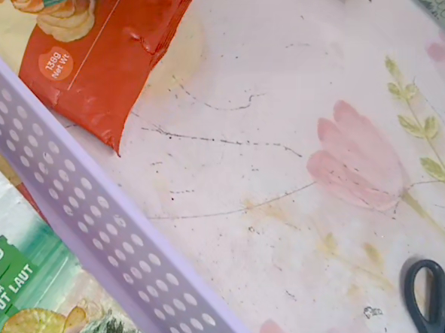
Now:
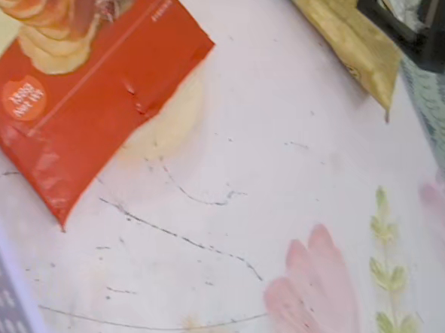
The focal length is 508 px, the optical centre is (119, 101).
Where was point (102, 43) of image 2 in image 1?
[102, 9]
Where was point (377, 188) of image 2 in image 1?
[385, 59]
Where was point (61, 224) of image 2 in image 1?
[116, 151]
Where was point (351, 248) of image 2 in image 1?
[376, 113]
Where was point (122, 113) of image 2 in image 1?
[136, 56]
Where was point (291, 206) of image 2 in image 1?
[309, 93]
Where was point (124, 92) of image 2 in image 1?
[132, 39]
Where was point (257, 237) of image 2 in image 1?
[285, 124]
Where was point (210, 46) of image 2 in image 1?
out of view
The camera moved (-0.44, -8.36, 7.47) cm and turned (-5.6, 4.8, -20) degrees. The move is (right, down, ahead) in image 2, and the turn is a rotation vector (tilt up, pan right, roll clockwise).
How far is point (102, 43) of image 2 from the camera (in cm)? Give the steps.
Same point in image 1: (102, 9)
Lens distortion: small, but non-square pixels can throw off triangulation
Depth ≈ 34.8 cm
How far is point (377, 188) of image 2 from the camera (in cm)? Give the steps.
Same point in image 1: (385, 59)
Lens distortion: small, but non-square pixels can throw off triangulation
Depth ≈ 50.5 cm
